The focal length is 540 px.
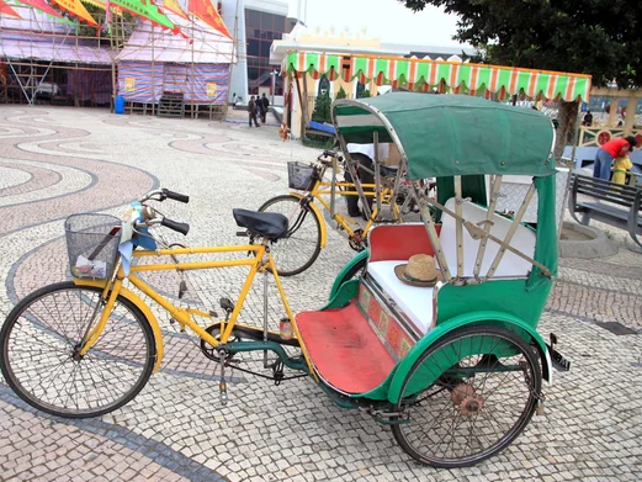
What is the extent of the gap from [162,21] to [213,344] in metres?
22.6

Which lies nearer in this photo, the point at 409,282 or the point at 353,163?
the point at 409,282

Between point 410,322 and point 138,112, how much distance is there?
80.1 ft

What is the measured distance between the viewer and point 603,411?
137 inches

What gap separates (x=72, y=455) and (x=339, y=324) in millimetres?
1666

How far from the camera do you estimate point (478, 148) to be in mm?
2548

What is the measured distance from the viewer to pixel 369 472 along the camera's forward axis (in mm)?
2737

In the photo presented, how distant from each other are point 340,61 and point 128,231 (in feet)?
15.9

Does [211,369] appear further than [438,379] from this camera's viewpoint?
Yes

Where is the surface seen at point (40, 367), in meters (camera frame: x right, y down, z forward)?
(-1.74, 0.79, 3.28)

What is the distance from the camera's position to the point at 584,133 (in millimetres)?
15927

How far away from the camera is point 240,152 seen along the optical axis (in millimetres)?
14245

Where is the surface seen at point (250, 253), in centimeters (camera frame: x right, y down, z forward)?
(-41, 7, 310)

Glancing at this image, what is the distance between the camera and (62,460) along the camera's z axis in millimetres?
2627

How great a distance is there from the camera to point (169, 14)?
23168 millimetres

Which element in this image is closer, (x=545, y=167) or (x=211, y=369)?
(x=545, y=167)

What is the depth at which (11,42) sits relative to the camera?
22935 millimetres

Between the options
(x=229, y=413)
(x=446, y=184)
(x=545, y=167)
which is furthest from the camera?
(x=446, y=184)

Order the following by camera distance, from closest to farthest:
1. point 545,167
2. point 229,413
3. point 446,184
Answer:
point 545,167, point 229,413, point 446,184

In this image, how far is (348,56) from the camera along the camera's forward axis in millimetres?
6741

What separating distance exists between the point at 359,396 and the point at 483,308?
30.9 inches

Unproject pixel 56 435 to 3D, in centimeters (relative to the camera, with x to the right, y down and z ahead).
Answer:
(-140, 103, 280)

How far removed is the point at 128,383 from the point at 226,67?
22.6 m
